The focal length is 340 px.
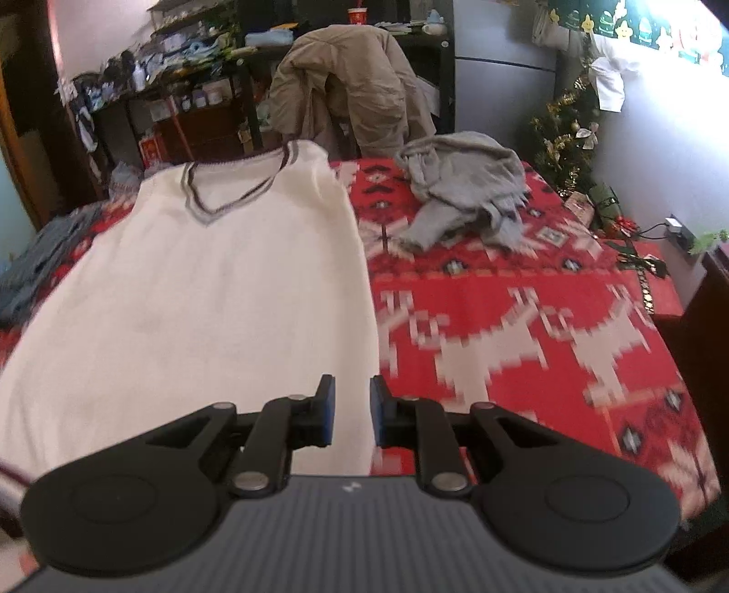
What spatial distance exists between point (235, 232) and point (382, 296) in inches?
8.08

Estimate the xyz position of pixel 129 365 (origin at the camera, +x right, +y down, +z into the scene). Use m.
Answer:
(-0.193, 0.056, 0.245)

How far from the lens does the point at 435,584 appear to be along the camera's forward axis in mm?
32

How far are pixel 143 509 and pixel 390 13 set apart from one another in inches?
82.82

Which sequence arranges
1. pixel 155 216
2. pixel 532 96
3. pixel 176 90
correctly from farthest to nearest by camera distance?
pixel 176 90 > pixel 532 96 > pixel 155 216

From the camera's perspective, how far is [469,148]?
393 millimetres

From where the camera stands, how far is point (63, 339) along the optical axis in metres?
0.275

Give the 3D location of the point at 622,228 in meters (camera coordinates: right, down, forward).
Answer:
(0.907, -0.242, 0.840)

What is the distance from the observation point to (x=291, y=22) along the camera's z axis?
125.1 centimetres

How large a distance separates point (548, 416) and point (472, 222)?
21.5 cm

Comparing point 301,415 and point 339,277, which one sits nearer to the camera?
point 301,415

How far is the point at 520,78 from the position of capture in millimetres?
1138

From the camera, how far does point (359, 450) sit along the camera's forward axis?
7.27 inches

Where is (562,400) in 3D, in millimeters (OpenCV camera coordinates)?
(145, 68, 193)

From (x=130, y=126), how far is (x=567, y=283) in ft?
8.853

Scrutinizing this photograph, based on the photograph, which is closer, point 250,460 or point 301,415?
point 250,460

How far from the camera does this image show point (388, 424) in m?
0.090

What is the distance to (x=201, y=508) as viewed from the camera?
4.5 cm

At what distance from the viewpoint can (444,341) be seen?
24.4 centimetres

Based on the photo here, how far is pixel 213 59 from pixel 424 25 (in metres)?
1.062

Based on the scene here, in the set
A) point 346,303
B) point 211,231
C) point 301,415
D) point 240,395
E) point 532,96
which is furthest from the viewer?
point 532,96

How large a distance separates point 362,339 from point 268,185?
313 mm

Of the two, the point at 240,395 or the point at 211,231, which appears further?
the point at 211,231
